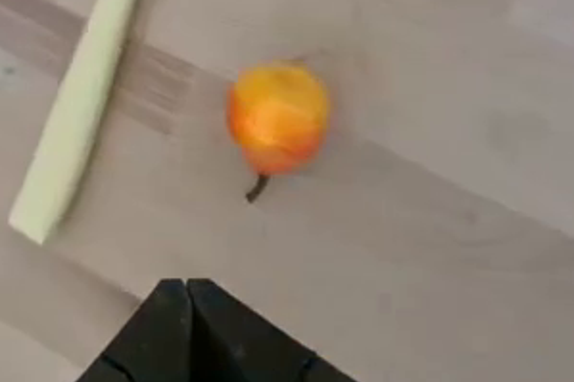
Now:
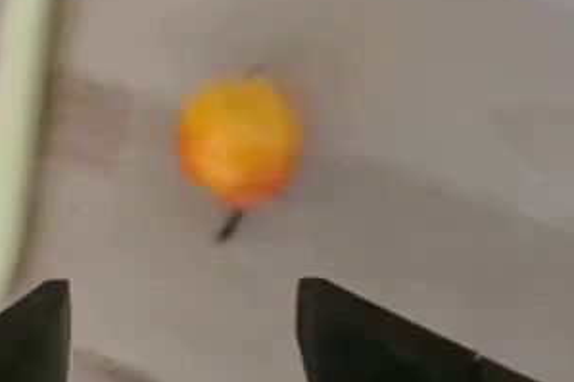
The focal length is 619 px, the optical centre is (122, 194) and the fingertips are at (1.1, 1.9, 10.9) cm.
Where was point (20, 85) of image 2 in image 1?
[103, 48]
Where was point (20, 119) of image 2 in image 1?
[96, 80]
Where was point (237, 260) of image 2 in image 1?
[259, 218]
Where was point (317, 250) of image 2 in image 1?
[327, 217]
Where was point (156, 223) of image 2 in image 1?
[195, 179]
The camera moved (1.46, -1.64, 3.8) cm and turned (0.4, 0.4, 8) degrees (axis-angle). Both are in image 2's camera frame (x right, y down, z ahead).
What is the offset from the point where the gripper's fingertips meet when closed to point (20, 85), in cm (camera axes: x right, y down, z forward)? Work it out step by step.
In image 1: (103, 48)
Lens distortion: small
Without the rotation = (103, 48) rotated by (-0.4, -0.4, -8) degrees = (79, 57)
Shift in x = 79 − 20 = 59 px
Pixels from centre = 79 − 122 = -43 px
Depth = (focal length × move right − pixels from centre × move ahead) / shift = (619 × 1.46 − (-43) × 3.8) / 59 = (903.74 − (-163.4)) / 59 = 1067.14 / 59 = 18.1 cm
Right of the camera = (x − centre x) × depth / focal length = (20 − 122) × 18.1 / 619 = -3.0 cm
Down from the camera = (y − centre y) × depth / focal length = (85 − 194) × 18.1 / 619 = -3.2 cm
Offset = (right, down, depth) − fingertips = (-3.0, -3.2, 18.1) − (1.1, 1.9, 10.9) = (-4.1, -5.1, 7.2) cm
Between the fingers? no
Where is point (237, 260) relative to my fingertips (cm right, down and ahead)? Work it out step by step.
In image 1: (259, 218)
Lens distortion: small
Without the rotation = (259, 218) rotated by (-0.4, -0.4, -8) degrees = (257, 203)
Shift in y = 203 − 260 = -57 px
Pixels from centre = 203 − 194 = 9 px
Depth = (focal length × move down − pixels from centre × move ahead) / shift = (619 × (-1.64) − 9 × 3.8) / (-57) = (-1015.16 − 34.2) / (-57) = -1049.36 / (-57) = 18.4 cm
Right of the camera = (x − centre x) × depth / focal length = (237 − 122) × 18.4 / 619 = 3.4 cm
Down from the camera = (y − centre y) × depth / focal length = (260 − 194) × 18.4 / 619 = 2.0 cm
Offset = (right, down, depth) − fingertips = (3.4, 2.0, 18.4) − (1.1, 1.9, 10.9) = (2.3, 0.1, 7.5) cm
Between the fingers? no
